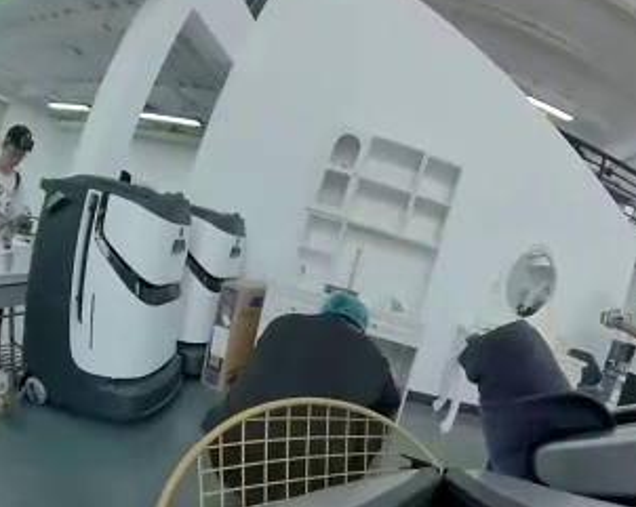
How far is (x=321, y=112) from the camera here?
8.318 ft

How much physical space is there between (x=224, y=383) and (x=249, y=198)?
1350 millimetres

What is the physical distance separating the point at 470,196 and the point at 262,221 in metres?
1.604

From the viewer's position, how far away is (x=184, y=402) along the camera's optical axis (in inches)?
70.24

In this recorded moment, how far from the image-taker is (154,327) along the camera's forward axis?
1.555 m

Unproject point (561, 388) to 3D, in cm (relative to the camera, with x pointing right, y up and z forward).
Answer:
(12.0, -6.7, 11.8)

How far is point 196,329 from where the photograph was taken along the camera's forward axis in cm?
206.9

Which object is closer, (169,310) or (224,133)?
(169,310)

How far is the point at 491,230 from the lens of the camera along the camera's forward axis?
2.249 m

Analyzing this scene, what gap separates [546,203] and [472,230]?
73.2 cm

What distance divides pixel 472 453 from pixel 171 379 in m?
1.904

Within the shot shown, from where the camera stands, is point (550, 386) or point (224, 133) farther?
point (224, 133)

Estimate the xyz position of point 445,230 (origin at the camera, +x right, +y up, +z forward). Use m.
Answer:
(0.941, 0.199, 2.295)

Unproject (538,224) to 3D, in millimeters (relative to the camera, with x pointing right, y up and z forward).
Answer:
(1750, 309, 2195)

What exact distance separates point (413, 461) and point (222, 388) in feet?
4.199

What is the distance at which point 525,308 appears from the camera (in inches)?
85.33

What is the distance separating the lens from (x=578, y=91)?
16.342 ft

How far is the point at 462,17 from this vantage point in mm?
5104

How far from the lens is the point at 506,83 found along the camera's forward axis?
7.678ft

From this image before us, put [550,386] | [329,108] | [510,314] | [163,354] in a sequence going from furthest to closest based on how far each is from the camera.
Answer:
[329,108] → [510,314] → [163,354] → [550,386]

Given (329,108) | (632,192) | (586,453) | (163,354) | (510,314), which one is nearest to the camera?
(586,453)

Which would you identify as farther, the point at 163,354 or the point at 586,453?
the point at 163,354

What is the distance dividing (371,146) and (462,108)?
837 mm
